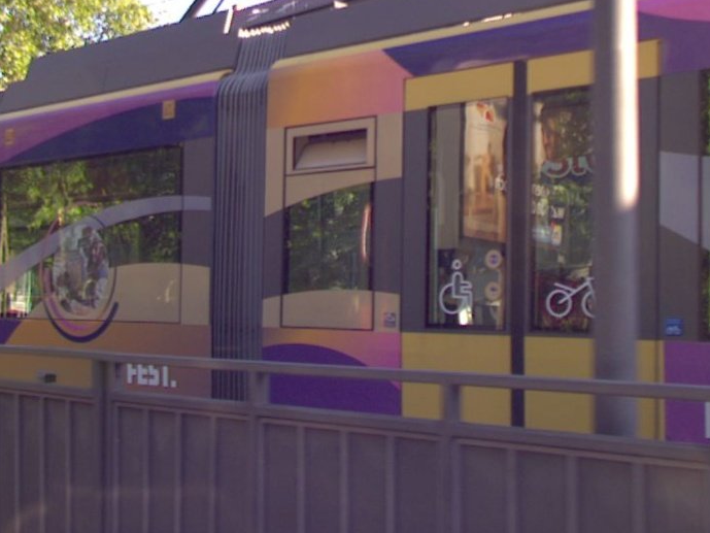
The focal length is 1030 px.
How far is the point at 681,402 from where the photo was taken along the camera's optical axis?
4965 mm

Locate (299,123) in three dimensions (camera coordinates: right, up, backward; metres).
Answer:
(-0.36, 0.89, -6.53)

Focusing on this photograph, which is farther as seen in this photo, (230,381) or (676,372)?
(230,381)

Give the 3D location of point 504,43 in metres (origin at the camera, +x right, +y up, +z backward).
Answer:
(0.80, 1.17, -5.61)

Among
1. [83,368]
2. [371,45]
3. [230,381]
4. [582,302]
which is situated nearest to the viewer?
[582,302]

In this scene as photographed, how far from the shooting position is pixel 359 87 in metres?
6.23

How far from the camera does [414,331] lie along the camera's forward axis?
5.92 metres

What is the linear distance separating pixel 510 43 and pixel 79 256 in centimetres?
388

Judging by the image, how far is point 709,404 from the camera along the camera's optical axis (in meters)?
4.89

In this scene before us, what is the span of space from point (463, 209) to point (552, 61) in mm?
1443

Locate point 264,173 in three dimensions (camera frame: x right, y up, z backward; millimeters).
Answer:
(-605, 593, -6737)

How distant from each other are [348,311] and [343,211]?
0.64m

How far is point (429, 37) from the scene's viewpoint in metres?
5.97

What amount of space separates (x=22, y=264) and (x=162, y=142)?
6.02 ft

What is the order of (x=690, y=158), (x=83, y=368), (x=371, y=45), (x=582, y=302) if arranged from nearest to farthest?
(x=690, y=158) → (x=582, y=302) → (x=371, y=45) → (x=83, y=368)

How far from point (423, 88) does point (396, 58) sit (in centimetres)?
26

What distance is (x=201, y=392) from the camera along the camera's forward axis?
7090mm

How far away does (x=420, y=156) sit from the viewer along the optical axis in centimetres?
592

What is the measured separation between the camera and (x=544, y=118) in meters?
7.96

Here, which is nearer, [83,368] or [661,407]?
[661,407]

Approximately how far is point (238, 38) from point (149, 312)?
2.02 meters

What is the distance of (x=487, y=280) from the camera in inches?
222
